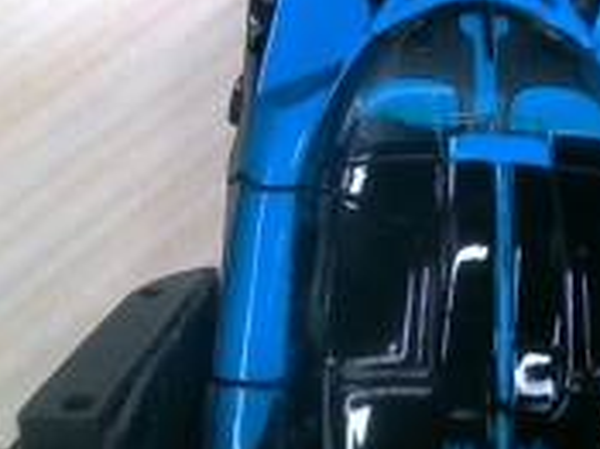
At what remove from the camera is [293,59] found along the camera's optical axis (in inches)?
3.52

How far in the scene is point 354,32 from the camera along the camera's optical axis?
0.090m

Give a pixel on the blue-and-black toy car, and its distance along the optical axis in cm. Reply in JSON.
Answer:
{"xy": [488, 303], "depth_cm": 7.3}

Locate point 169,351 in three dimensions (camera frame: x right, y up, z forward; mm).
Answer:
(-13, -13, 75)

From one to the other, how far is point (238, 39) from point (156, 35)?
0.015m

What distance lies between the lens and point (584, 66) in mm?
84

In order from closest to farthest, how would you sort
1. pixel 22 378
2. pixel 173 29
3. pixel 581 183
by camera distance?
pixel 581 183
pixel 22 378
pixel 173 29

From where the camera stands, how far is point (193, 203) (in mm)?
125

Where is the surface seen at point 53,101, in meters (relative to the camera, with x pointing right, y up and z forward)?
(-0.042, 0.021, 0.138)

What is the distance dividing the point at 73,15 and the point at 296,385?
0.098m

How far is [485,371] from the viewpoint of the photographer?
2.78 inches

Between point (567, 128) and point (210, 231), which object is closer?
point (567, 128)

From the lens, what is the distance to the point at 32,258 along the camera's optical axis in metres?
0.125

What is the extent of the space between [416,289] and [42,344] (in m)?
0.068

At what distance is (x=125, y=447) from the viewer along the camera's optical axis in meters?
0.065

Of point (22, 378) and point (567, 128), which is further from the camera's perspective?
point (22, 378)

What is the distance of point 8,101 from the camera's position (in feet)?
0.455
